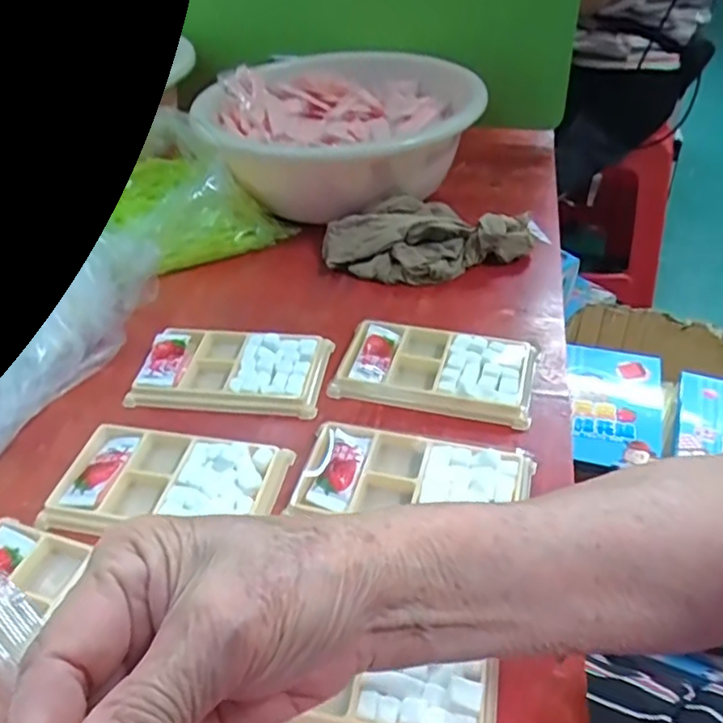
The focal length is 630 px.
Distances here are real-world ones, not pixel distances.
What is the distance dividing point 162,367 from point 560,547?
325mm

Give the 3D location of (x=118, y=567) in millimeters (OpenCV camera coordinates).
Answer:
(-65, 55, 170)

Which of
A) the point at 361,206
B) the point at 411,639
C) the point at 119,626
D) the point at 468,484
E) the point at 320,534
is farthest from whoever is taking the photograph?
the point at 361,206

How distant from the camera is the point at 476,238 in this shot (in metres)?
0.54

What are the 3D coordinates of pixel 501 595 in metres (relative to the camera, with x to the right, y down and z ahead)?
(0.048, 0.080, 0.217)

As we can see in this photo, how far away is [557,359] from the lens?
0.47 m

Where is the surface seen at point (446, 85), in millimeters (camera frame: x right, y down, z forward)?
(88, -285, 655)

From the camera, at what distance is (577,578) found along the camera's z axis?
0.23 meters

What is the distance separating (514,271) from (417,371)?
151mm

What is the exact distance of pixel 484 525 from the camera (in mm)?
220

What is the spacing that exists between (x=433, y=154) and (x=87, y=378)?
35.1cm

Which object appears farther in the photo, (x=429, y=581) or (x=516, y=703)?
(x=516, y=703)

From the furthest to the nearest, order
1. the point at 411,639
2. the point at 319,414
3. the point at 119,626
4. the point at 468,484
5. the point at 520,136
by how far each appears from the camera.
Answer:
the point at 520,136
the point at 319,414
the point at 468,484
the point at 411,639
the point at 119,626

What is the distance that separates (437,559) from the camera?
0.21m

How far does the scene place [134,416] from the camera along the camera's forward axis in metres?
0.44

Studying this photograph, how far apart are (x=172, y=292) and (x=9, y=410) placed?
0.581ft

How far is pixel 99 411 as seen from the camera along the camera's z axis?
45.3 centimetres

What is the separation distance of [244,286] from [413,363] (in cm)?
18.1

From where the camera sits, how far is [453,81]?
25.33 inches

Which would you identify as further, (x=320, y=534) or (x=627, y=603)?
(x=627, y=603)

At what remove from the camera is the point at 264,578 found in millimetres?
171

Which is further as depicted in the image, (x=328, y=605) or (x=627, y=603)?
(x=627, y=603)

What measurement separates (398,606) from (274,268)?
413mm
